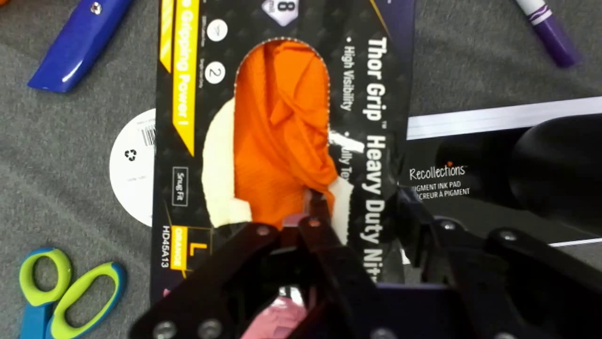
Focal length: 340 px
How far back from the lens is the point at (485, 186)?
Close to 11.3 in.
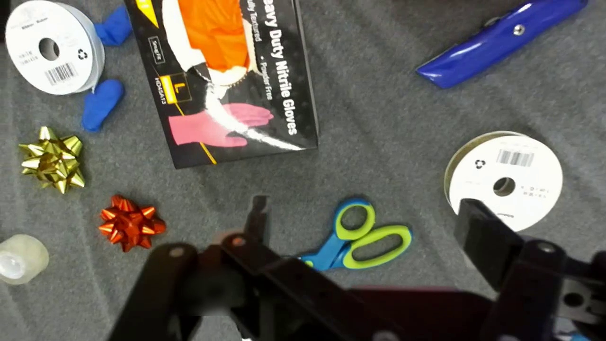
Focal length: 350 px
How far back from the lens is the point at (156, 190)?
Close to 15.2 in.
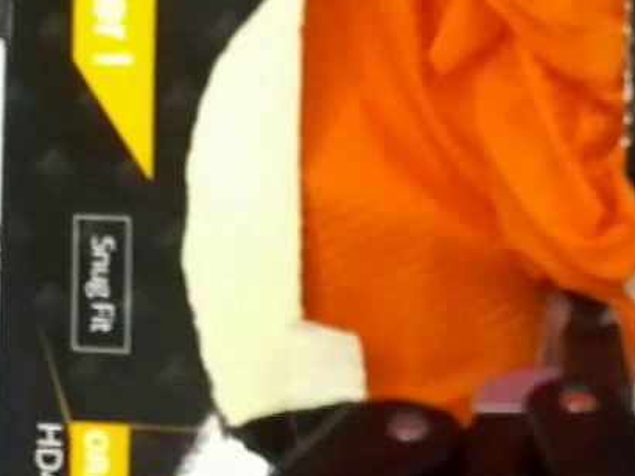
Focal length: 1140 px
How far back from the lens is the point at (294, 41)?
Close to 6.4 in.
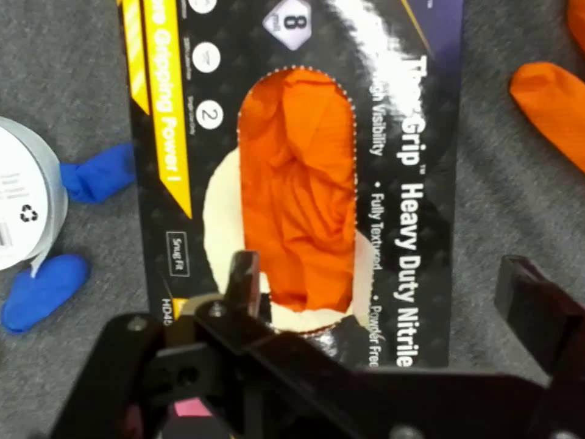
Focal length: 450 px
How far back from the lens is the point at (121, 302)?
Close to 10.2 in.
